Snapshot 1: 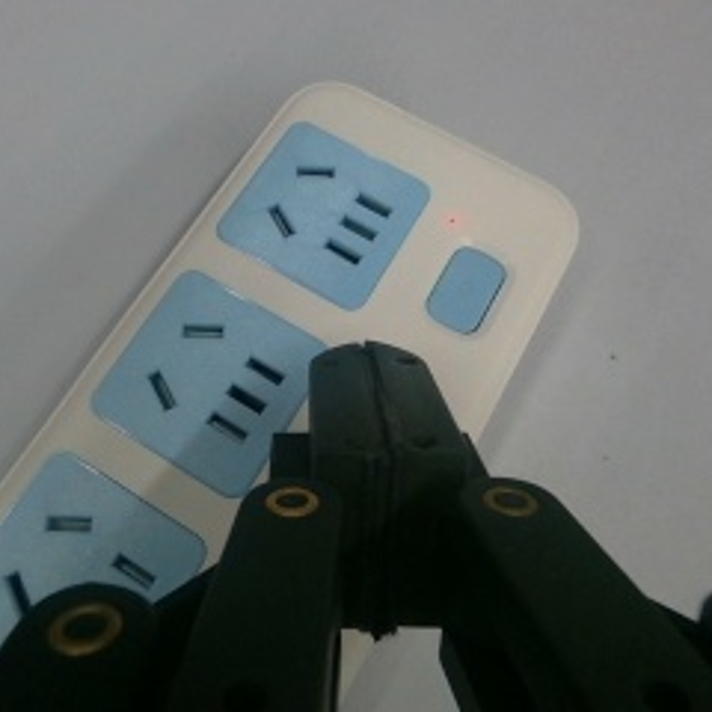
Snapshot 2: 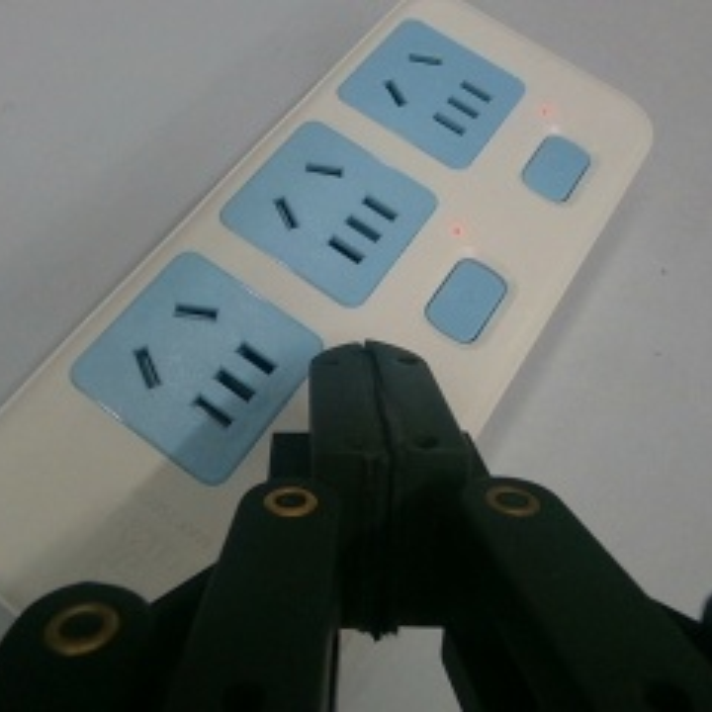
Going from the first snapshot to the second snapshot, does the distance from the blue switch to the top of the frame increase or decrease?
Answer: decrease
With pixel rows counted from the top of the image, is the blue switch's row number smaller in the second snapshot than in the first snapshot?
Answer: yes
